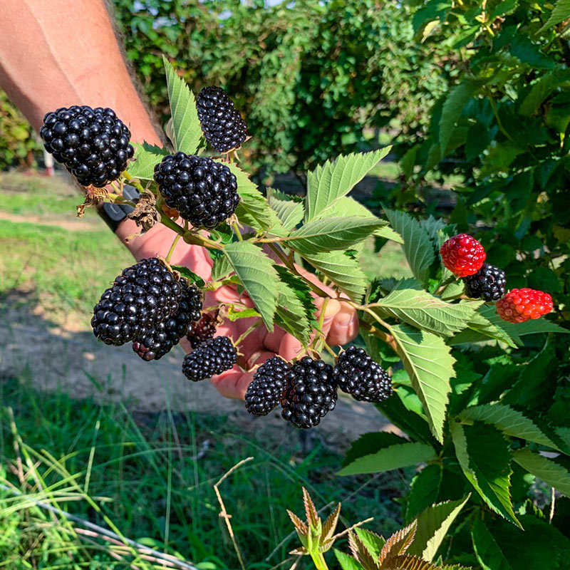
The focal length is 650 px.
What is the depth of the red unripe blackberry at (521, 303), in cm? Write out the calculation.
Edges: (496, 309), (552, 300)
True size ~ 2.5 cm
Apparent size = sqrt((552 - 496)**2 + (309 - 300)**2) = 57 px
Distance from the camera = focal length * true size / apparent size = 650 * 2.5 / 57 = 28.5 cm
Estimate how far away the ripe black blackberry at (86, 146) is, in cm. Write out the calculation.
Edges: (43, 146), (133, 146)
True size ~ 3.0 cm
Apparent size = 133 - 43 = 90 px
Distance from the camera = focal length * true size / apparent size = 650 * 3.0 / 90 = 21.7 cm
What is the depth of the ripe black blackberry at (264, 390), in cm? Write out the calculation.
Edges: (277, 356), (256, 416)
True size ~ 2.9 cm
Apparent size = sqrt((277 - 256)**2 + (416 - 356)**2) = 64 px
Distance from the camera = focal length * true size / apparent size = 650 * 2.9 / 64 = 29.5 cm
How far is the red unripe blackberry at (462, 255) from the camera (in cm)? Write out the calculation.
Edges: (440, 255), (485, 255)
True size ~ 2.0 cm
Apparent size = 485 - 440 = 45 px
Distance from the camera = focal length * true size / apparent size = 650 * 2.0 / 45 = 28.9 cm
